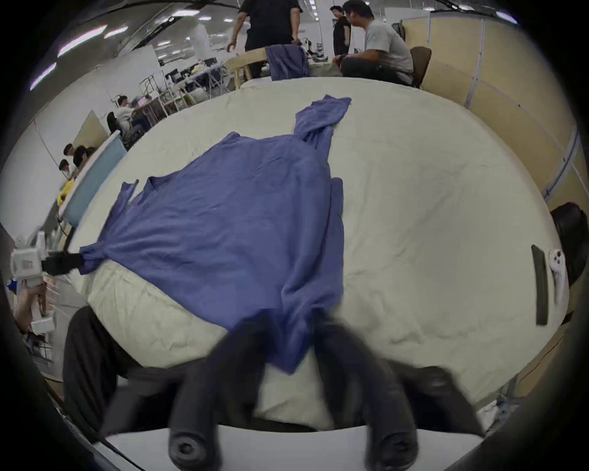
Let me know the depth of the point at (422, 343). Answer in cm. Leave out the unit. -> 11.9
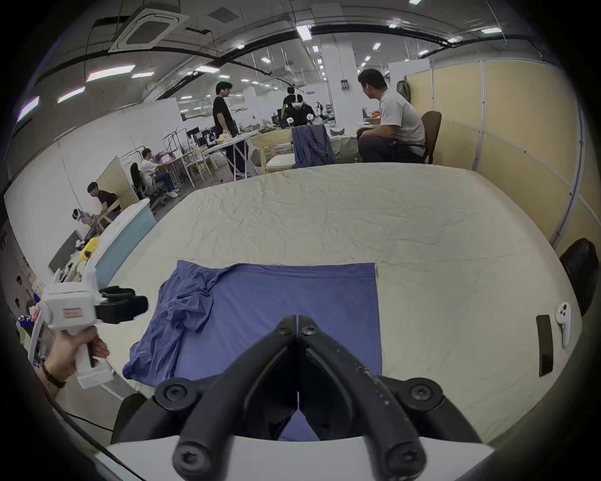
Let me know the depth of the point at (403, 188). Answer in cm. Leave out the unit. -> 61.7
